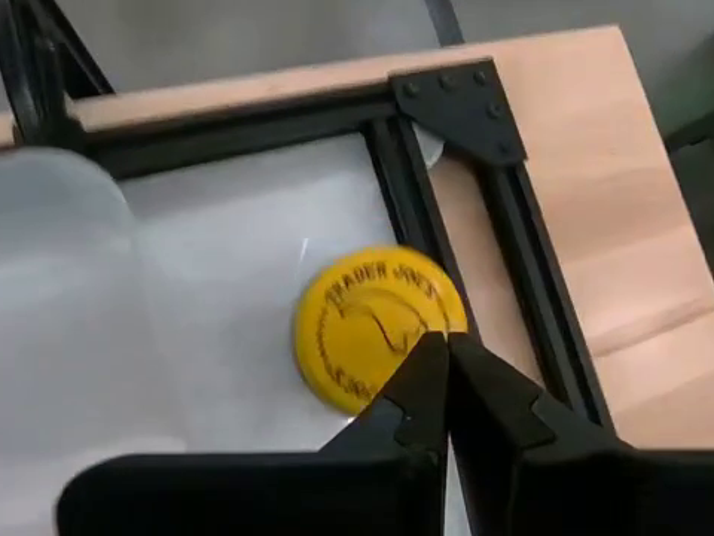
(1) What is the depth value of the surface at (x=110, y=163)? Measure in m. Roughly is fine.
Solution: 0.22 m
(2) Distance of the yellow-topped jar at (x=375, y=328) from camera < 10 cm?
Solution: no
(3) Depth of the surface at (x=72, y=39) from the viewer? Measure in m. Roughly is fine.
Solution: 0.24 m
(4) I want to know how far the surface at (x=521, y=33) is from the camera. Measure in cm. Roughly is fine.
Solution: 124 cm
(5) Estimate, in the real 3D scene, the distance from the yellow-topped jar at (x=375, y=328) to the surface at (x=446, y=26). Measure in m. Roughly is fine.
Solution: 1.22 m
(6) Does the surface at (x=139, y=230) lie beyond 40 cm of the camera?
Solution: no
